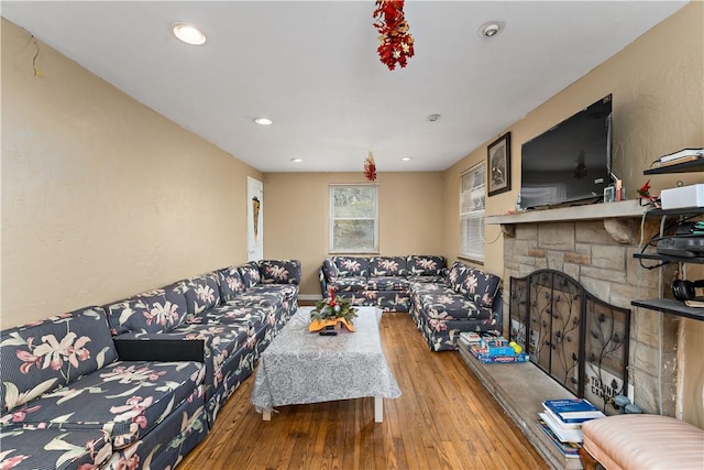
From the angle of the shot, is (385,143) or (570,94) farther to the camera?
(385,143)

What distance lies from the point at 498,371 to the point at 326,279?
128 inches

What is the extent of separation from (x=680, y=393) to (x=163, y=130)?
4159 mm

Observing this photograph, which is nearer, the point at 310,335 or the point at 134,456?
the point at 134,456

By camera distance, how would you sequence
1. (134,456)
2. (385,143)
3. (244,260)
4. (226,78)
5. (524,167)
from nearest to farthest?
(134,456), (226,78), (524,167), (385,143), (244,260)

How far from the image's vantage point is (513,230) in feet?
9.78

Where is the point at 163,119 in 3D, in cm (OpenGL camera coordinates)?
(-182, 112, -295)

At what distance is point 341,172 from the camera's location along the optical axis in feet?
18.9

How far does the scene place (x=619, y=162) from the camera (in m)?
1.94

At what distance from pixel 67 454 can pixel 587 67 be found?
3507mm

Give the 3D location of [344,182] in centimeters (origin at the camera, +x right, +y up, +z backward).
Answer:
(-14, 100, -578)

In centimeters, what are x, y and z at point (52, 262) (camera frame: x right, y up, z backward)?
(-186, -17, -189)

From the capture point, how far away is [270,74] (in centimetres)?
216

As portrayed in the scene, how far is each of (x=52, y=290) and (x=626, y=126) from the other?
3.69 meters

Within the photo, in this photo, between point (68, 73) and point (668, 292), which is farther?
point (68, 73)

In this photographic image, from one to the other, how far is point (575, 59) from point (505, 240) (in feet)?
5.46

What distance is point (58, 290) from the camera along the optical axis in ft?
6.35

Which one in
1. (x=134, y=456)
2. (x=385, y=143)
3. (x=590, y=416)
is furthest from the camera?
(x=385, y=143)

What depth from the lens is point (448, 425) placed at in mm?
2131

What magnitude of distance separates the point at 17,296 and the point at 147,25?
1.66 meters

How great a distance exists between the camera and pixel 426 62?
1.99m

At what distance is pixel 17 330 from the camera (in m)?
1.57

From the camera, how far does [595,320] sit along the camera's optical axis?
2010mm
